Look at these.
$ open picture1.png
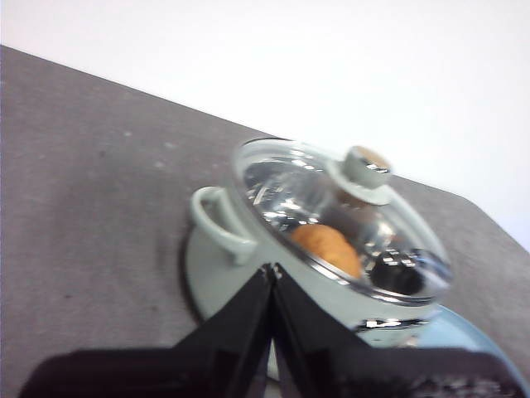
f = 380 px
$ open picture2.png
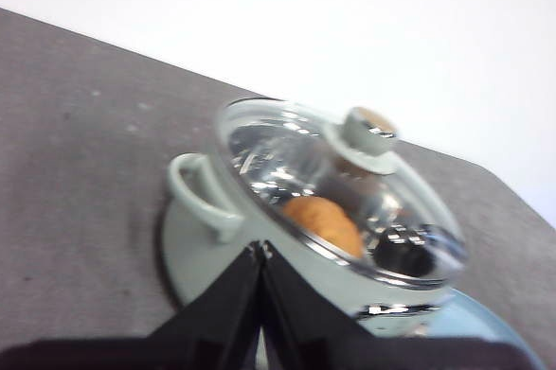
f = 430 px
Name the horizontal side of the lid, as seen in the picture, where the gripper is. Left
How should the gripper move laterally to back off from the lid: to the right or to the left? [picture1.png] Left
